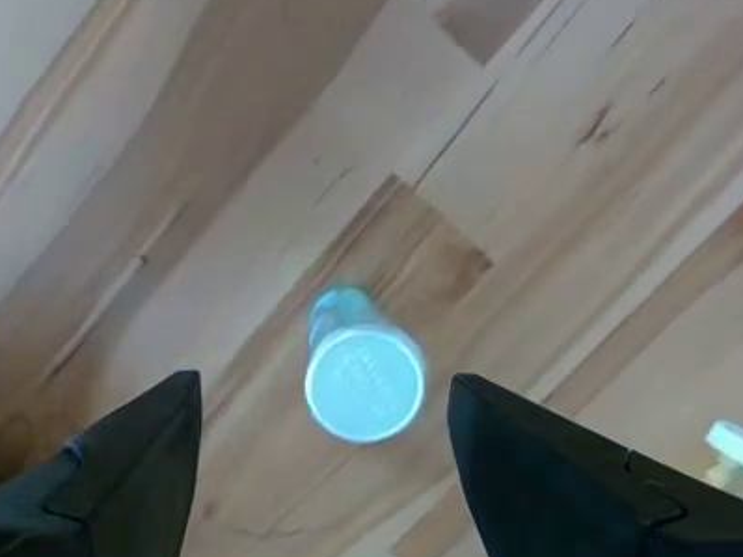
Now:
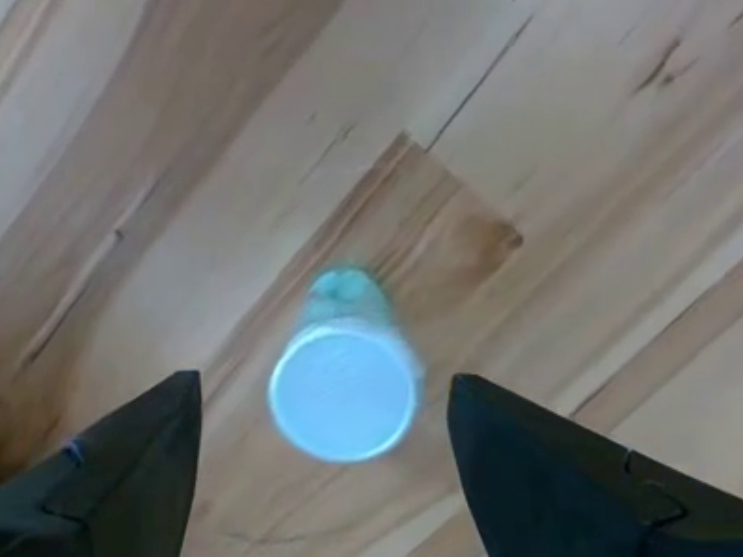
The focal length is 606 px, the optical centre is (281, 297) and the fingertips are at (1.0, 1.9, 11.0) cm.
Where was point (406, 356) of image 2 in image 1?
[418, 355]
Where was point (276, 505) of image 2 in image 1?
[280, 501]
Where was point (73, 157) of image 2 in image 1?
[104, 191]
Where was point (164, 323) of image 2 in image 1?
[182, 341]
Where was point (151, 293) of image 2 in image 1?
[171, 314]
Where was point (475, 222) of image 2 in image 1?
[453, 249]
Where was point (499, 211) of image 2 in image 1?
[473, 240]
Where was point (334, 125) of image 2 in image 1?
[334, 167]
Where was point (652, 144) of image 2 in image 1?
[593, 186]
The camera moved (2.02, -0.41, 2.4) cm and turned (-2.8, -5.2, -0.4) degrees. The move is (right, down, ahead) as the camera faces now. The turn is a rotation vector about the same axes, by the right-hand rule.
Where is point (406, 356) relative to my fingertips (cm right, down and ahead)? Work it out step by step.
Same point in image 1: (418, 355)
Lens distortion: small
With the camera's turn undone = (418, 355) rotated by (2.8, 5.2, 0.4) degrees = (476, 327)
Parallax in x = 476 - 406 = 70 px
Pixels from centre = 476 - 281 = 195 px
Depth = (focal length * move right - pixels from centre * move ahead) / parallax = (606 * 2.02 - 195 * 2.4) / 70 = (1224.12 - 468) / 70 = 756.12 / 70 = 10.8 cm
Right of the camera = (x - centre x) * depth / focal length = (406 - 281) * 10.8 / 606 = 2.2 cm
Down from the camera = (y - centre y) * depth / focal length = (356 - 297) * 10.8 / 606 = 1.1 cm
From the fingertips = (right, down, depth) - fingertips = (2.2, 1.1, 10.8) - (1.0, 1.9, 11.0) = (1.2, -0.8, -0.2) cm
Would closing now pinch that exact spot? yes
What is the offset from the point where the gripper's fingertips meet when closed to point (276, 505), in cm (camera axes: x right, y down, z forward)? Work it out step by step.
Same point in image 1: (280, 501)
Lens distortion: small
With the camera's turn undone = (280, 501) rotated by (2.8, 5.2, 0.4) degrees = (333, 469)
Parallax in x = 333 - 276 = 57 px
Pixels from centre = 333 - 281 = 52 px
Depth = (focal length * move right - pixels from centre * move ahead) / parallax = (606 * 2.02 - 52 * 2.4) / 57 = (1224.12 - 124.8) / 57 = 1099.32 / 57 = 19.3 cm
Right of the camera = (x - centre x) * depth / focal length = (276 - 281) * 19.3 / 606 = -0.2 cm
Down from the camera = (y - centre y) * depth / focal length = (505 - 297) * 19.3 / 606 = 6.6 cm
From the fingertips = (right, down, depth) - fingertips = (-0.2, 6.6, 19.3) - (1.0, 1.9, 11.0) = (-1.2, 4.7, 8.3) cm
Would closing now pinch that exact spot? no
